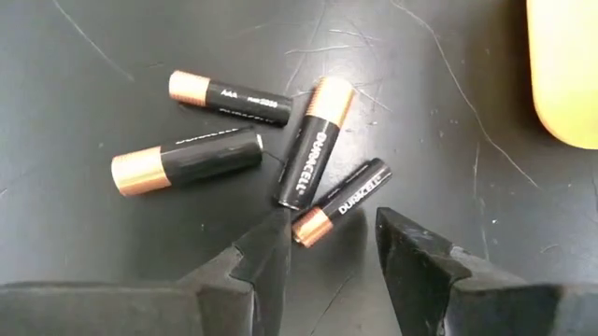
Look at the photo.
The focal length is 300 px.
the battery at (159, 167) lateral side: left
